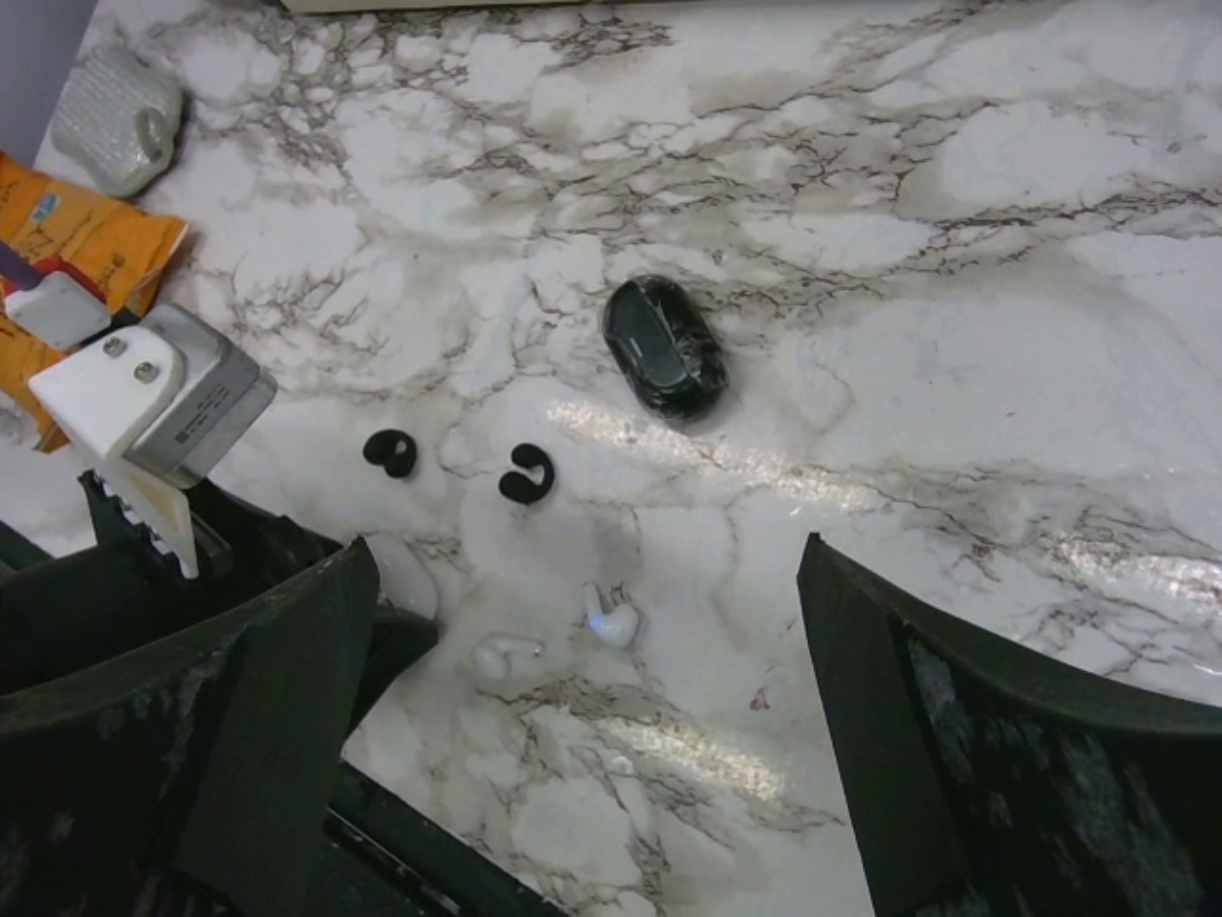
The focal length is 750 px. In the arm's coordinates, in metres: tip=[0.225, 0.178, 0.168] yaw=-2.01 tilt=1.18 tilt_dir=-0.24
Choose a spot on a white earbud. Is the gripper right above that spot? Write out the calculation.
White earbud: at (613, 629)
Spot straight below the gripper: (776, 607)
Offset right in the image ≈ -0.065 m
Offset up in the image ≈ -0.006 m
Image right, in the arm's axes = (cos(yaw), sin(yaw)) = (cos(-2.01), sin(-2.01)) = (-0.425, -0.905)
Image up, in the arm's axes = (-sin(yaw), cos(yaw)) = (0.905, -0.425)
Move = offset right × image right + offset up × image up = -0.065 × (-0.425, -0.905) + (-0.006) × (0.905, -0.425) = (0.022, 0.061) m
Goal = tip + move = (0.225, 0.178) + (0.022, 0.061) = (0.247, 0.239) m
Length of the move = √(0.022² + 0.061²) = 0.065 m
Lined up (within 0.02 m)? 0.065 ≥ 0.02, so no
